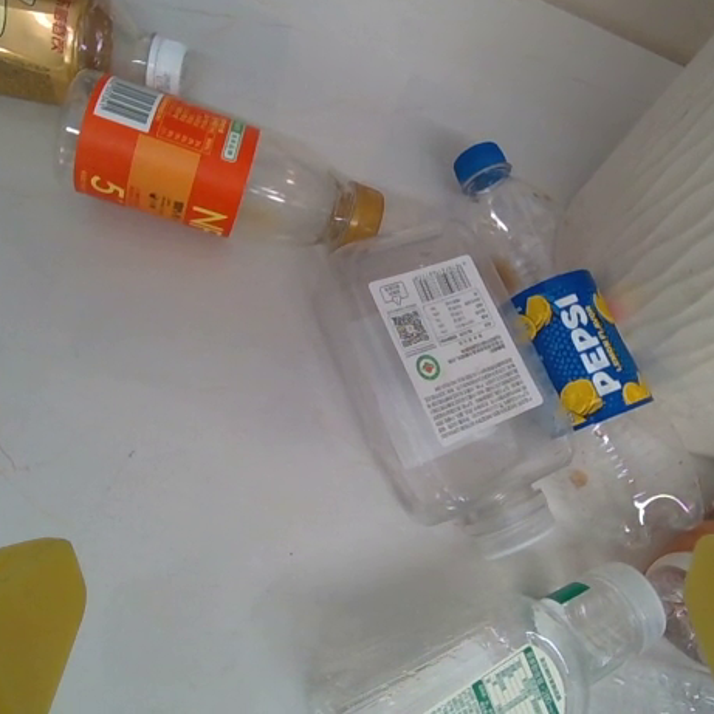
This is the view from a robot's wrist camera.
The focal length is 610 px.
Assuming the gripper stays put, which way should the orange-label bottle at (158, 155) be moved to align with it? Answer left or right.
right
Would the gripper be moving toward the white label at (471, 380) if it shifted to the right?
yes
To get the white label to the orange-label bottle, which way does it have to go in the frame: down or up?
up
